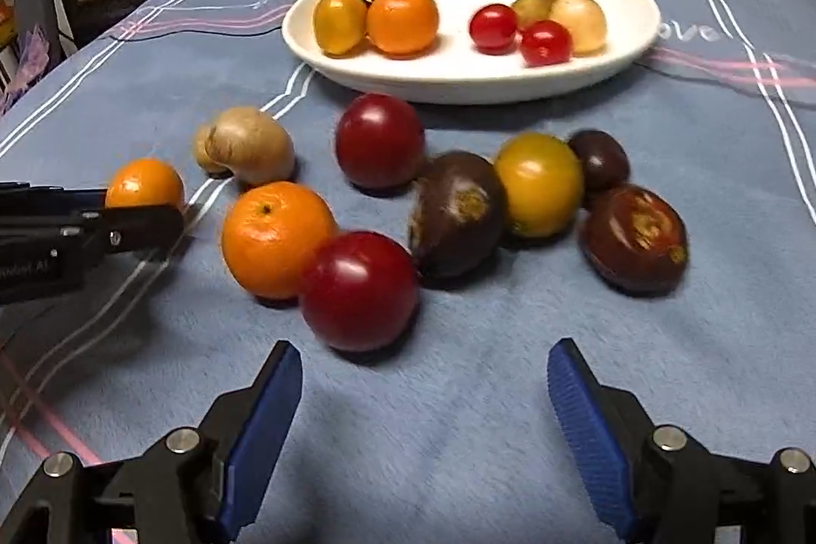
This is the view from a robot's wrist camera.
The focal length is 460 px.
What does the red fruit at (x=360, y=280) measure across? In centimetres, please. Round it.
approximately 3 centimeters
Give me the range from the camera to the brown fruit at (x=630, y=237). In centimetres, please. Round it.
approximately 15 centimeters
